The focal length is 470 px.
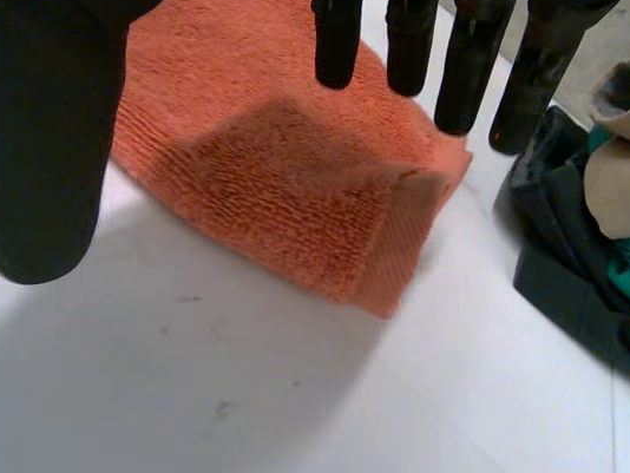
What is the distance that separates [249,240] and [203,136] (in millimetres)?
48

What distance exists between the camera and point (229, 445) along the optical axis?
0.117 metres

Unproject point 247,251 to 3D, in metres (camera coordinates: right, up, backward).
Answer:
(-0.023, -0.005, -0.158)

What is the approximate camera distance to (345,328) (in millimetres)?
161

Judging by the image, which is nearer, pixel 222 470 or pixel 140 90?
pixel 222 470

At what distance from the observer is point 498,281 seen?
228 millimetres

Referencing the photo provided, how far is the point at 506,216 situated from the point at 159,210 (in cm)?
20.9

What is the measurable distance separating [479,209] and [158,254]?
19.2 centimetres

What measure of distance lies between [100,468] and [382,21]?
0.402m

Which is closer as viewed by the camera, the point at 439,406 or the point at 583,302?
the point at 439,406

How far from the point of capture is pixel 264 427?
125 mm

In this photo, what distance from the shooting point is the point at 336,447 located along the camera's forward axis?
0.431ft

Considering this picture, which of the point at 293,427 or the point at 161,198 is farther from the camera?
the point at 161,198

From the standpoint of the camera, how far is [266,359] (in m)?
0.138

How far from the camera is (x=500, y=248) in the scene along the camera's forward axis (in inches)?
9.86

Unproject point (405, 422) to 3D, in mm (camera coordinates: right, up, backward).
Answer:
(29, -60, -148)

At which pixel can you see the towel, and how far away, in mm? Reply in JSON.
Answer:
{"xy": [268, 189], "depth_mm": 174}

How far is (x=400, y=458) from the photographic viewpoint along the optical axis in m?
0.139
